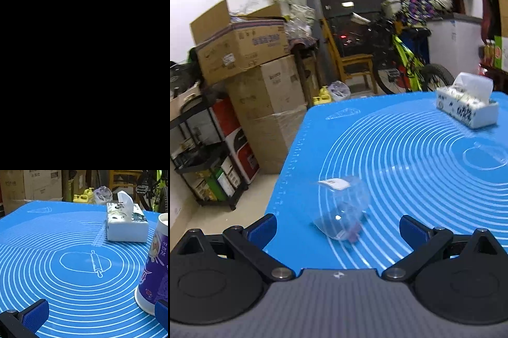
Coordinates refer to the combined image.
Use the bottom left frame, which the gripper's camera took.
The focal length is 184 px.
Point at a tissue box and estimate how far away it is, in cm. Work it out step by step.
Pixel: (126, 223)
Edges: (127, 241), (128, 194)
Size in pixels = sqrt((128 - 127)^2 + (241 - 194)^2) = 47 px
Real size: about 10.2 cm
Distance = focal length * real size / size in pixels = 184 * 10.2 / 47 = 39.9 cm
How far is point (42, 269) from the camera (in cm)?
31.0
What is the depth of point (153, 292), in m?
0.223
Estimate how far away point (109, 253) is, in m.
0.360
